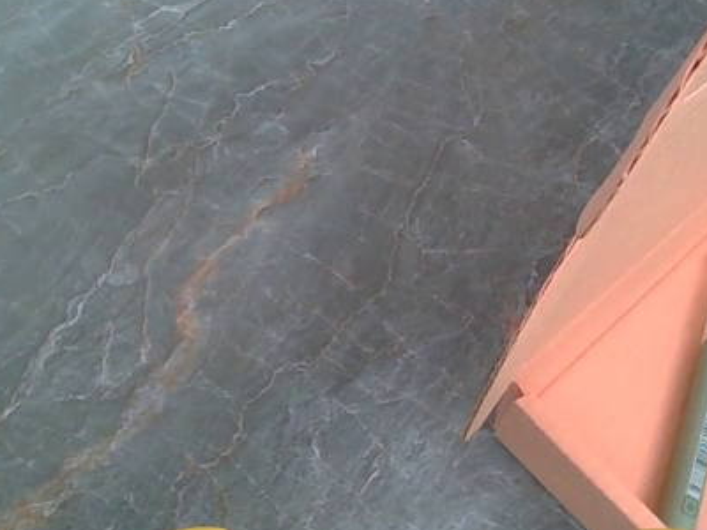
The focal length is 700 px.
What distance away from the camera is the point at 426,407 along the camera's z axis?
0.226 metres

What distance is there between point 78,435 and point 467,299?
13.4 centimetres

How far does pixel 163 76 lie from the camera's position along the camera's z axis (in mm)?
291

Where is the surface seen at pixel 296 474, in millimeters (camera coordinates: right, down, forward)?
(-17, 65, 214)

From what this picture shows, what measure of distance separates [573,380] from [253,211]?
12.9 cm

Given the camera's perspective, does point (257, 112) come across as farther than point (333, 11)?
No

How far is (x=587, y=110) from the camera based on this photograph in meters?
0.292

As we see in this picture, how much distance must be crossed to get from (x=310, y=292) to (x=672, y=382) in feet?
0.427

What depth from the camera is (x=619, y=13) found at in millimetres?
323

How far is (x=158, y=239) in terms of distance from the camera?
0.253 metres

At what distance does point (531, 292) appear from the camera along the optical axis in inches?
9.78

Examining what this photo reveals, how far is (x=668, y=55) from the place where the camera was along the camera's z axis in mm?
311

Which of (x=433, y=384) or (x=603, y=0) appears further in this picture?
(x=603, y=0)

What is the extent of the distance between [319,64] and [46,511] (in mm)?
195

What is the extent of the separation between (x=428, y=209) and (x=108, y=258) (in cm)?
11.5

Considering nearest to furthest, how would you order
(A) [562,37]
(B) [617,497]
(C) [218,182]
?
(B) [617,497] < (C) [218,182] < (A) [562,37]

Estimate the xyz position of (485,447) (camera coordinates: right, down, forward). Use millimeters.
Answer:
(43, 59, 219)

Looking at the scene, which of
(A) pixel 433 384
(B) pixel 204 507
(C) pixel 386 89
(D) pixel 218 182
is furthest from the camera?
(C) pixel 386 89

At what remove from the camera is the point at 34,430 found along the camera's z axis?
0.718ft

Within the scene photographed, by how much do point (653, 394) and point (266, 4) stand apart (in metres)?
0.228

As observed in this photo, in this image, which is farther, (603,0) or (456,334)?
(603,0)

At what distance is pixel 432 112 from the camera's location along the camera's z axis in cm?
28.8

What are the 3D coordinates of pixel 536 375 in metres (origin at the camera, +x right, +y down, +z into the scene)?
(0.059, 0.036, 0.219)
